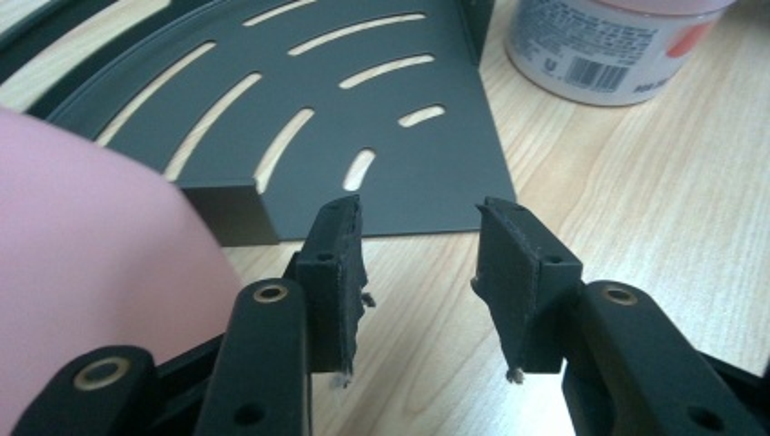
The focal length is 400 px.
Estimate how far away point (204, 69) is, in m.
0.211
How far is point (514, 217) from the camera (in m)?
0.091
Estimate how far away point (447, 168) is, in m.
0.178
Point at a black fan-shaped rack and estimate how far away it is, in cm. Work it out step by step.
Pixel: (364, 100)
Endpoints: (53, 122), (493, 122)
Apparent size = 493 - 53 = 440 px
Physical size ≈ 21.4 cm
Distance from the camera = focal length × physical size / apparent size = 400 × 21.4 / 440 = 19.5 cm
